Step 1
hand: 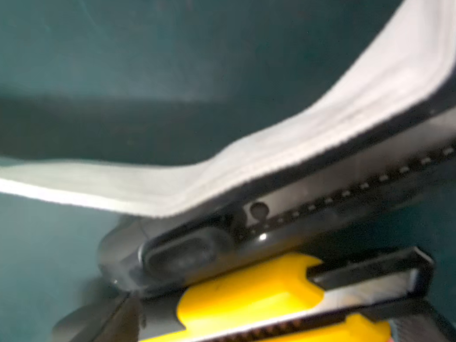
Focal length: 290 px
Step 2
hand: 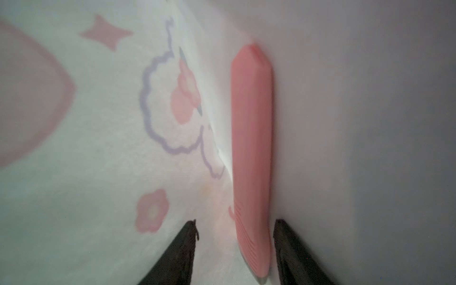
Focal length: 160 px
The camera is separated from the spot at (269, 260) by 0.105 metres.
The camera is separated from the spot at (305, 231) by 0.074 metres.
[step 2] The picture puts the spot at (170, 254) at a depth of 0.068 metres.
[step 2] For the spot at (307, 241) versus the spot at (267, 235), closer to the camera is the spot at (307, 241).
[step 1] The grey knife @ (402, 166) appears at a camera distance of 0.069 metres.
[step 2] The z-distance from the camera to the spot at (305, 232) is 0.074 metres.
